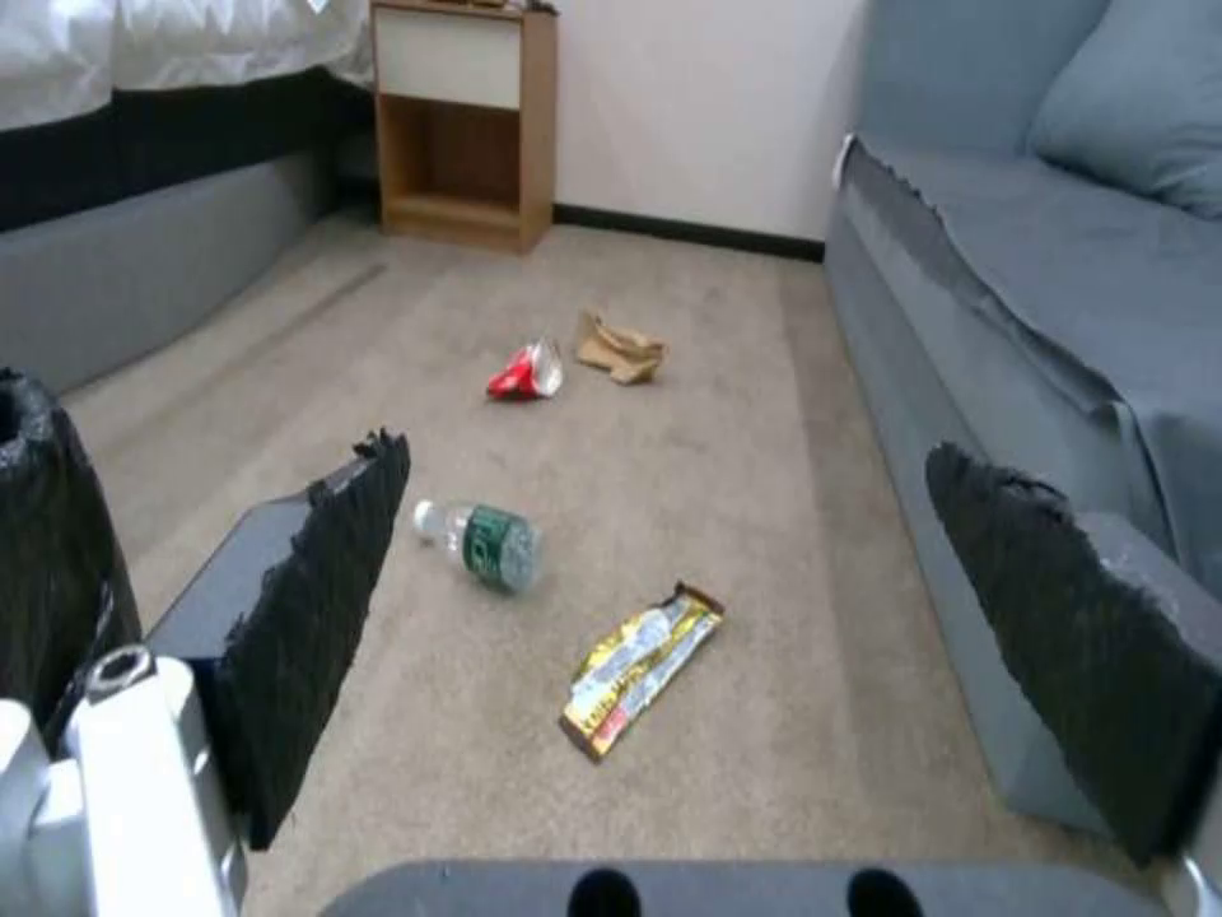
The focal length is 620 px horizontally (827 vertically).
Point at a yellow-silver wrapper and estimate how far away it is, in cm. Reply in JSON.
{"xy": [634, 664], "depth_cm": 61.8}
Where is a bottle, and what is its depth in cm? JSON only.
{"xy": [494, 543], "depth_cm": 66.1}
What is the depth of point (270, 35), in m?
1.20
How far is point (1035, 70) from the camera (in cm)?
140.5
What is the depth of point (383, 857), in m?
0.47
